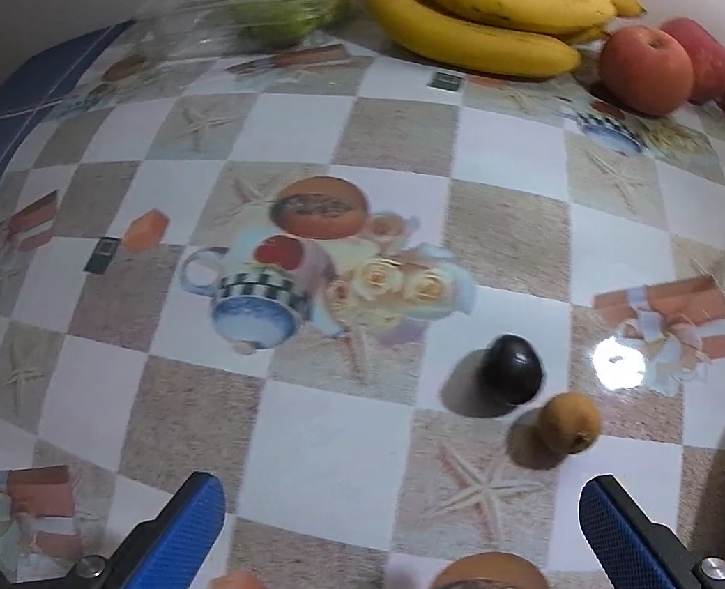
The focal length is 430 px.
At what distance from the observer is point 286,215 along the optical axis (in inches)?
8.76

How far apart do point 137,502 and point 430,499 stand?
13.5 cm

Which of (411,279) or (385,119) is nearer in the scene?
(411,279)

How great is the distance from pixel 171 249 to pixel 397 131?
0.145m

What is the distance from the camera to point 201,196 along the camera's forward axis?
0.234 meters

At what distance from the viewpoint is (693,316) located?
179 millimetres

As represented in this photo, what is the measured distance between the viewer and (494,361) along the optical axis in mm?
160

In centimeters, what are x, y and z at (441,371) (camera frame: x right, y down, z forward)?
(3.4, 3.3, 18.0)

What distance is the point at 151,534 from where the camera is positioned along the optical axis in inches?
2.89

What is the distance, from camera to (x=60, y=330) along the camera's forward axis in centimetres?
20.7

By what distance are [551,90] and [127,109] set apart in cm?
32.0

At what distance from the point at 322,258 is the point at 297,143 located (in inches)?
3.33

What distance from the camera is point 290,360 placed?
0.615 ft

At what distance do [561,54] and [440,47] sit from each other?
84 millimetres

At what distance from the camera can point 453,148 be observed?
233 millimetres

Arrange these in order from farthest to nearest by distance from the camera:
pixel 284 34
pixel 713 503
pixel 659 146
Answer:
pixel 284 34 > pixel 659 146 > pixel 713 503

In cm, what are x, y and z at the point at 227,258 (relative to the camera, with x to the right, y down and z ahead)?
(-7.0, -1.9, 21.3)

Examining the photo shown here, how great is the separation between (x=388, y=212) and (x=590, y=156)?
133 millimetres

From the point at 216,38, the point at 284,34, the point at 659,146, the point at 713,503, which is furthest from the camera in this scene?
the point at 216,38

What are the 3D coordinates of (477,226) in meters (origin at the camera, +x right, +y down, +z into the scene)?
(0.057, -0.035, 0.210)

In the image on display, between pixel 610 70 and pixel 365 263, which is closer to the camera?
pixel 365 263

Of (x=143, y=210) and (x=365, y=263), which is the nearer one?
(x=365, y=263)

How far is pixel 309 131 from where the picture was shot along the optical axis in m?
0.248
